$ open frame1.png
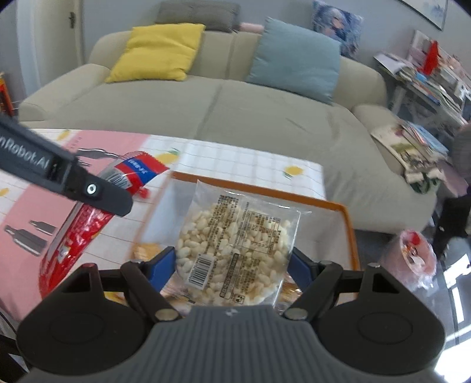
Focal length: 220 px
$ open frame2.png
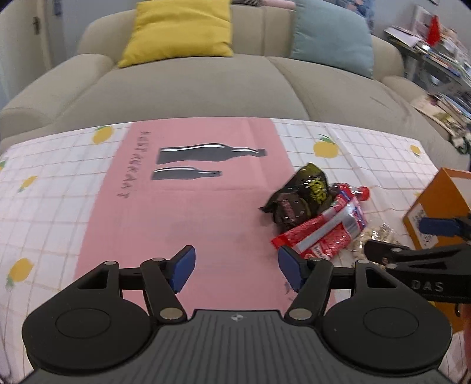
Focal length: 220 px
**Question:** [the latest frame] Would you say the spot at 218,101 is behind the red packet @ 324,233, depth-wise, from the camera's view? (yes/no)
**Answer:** Yes.

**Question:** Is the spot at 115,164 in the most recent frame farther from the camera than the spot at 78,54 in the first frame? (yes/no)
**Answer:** No.

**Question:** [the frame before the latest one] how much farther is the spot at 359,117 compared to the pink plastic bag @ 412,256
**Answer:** 36.4 cm.

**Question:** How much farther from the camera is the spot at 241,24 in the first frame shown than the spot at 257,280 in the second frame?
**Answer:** 80.8 cm.

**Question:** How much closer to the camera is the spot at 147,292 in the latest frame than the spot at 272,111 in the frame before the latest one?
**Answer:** 72.0 cm.

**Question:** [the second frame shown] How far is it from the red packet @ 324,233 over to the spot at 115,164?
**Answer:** 32.1 cm.

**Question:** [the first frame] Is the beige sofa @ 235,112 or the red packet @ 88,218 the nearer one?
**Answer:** The red packet.

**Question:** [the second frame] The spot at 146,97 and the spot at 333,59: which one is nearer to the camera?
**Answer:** The spot at 146,97.

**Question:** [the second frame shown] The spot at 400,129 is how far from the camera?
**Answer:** 52.3 cm.

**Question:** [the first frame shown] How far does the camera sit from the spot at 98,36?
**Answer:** 109.6 cm.

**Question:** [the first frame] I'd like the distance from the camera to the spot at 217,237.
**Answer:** 13.6 cm.

